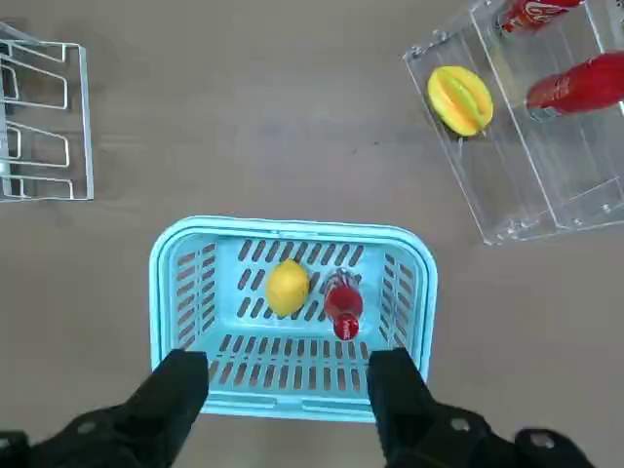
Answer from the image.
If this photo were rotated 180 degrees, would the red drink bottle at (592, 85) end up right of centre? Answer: no
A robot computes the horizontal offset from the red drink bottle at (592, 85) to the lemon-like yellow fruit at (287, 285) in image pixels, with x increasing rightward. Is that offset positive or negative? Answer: negative
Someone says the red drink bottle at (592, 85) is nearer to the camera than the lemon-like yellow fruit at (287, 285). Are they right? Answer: yes
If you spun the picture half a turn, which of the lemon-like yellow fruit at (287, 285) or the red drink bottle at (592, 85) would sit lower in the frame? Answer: the red drink bottle
